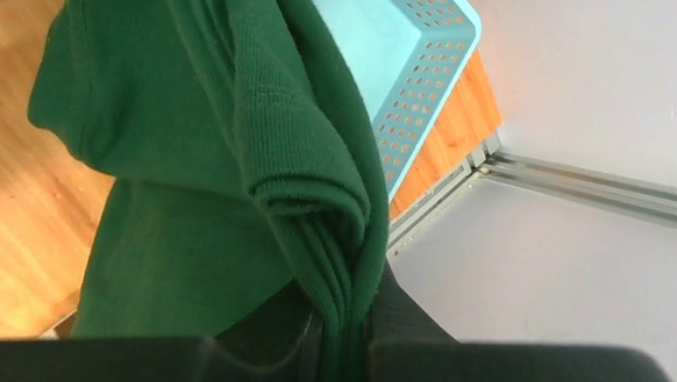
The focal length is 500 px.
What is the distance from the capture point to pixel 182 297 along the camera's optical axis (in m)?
0.176

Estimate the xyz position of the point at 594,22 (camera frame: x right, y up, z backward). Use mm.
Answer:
(245, 161, -457)

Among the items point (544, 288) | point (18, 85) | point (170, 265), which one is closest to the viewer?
point (170, 265)

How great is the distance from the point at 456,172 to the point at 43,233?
0.465 metres

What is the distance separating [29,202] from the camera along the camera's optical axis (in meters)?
0.399

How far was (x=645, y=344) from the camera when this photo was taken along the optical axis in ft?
1.333

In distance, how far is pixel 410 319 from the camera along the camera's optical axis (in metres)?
0.087

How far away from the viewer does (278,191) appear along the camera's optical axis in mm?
97

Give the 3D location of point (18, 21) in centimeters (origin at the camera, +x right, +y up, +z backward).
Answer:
(-22.8, 12.2, -37.1)

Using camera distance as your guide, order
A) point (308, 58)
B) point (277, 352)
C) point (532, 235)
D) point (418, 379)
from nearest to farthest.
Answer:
1. point (418, 379)
2. point (277, 352)
3. point (308, 58)
4. point (532, 235)

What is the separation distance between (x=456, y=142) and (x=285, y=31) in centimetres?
51.2

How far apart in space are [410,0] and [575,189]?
296 mm

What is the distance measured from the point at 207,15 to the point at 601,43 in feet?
1.495

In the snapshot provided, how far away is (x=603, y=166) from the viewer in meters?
0.558

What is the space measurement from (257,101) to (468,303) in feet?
1.569

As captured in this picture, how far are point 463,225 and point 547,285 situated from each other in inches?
6.19

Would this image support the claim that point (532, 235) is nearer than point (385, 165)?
No

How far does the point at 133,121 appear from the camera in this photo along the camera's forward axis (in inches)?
8.36

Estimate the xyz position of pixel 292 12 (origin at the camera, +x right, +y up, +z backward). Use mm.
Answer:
(-12, 48, -136)

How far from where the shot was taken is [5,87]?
1.230 feet

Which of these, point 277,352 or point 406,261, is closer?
point 277,352

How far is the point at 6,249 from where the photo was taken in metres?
0.398

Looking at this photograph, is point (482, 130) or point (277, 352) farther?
point (482, 130)
